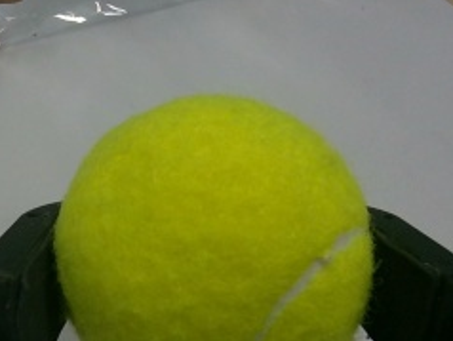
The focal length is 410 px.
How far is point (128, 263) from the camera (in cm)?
7.0
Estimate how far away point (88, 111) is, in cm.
22.8
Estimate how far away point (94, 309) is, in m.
0.07
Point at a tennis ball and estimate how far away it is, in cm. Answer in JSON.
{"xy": [214, 252], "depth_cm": 6.7}
